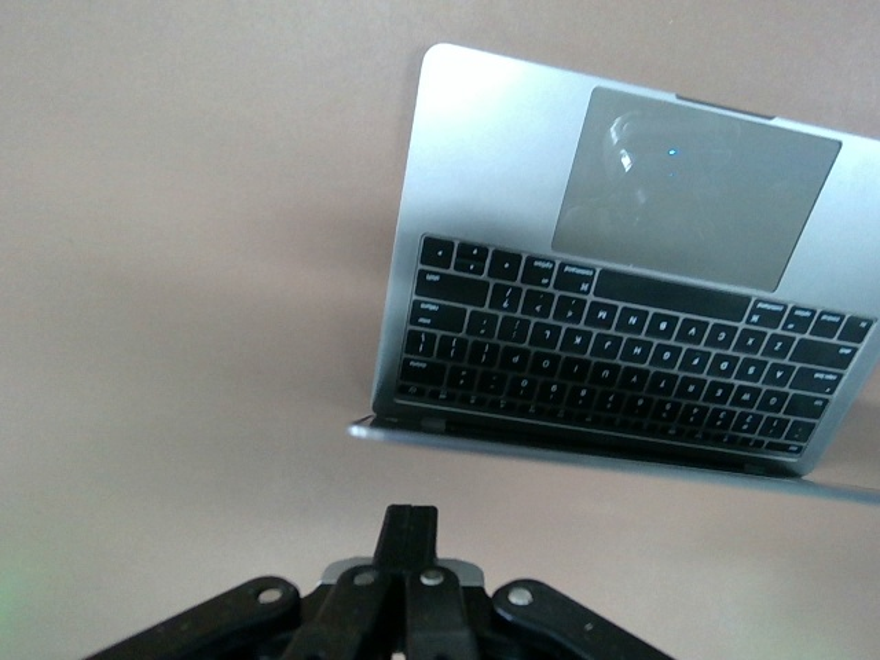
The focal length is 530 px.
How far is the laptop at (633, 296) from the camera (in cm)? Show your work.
Actual size ≈ 21.6 cm
Edge pixels: (604, 455), (672, 94)
Apparent size = √((672 - 604)² + (455 - 94)²) = 367 px
Depth = focal length × actual size / apparent size = 530 × 21.6 / 367 = 31.2 cm
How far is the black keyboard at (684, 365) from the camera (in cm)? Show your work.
Actual size ≈ 27.4 cm
Edge pixels: (408, 316), (833, 392)
Apparent size = √((833 - 408)² + (392 - 316)²) = 432 px
Depth = focal length × actual size / apparent size = 530 × 27.4 / 432 = 33.6 cm
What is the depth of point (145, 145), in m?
0.271
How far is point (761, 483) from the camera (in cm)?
35.3
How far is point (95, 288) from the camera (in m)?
0.301
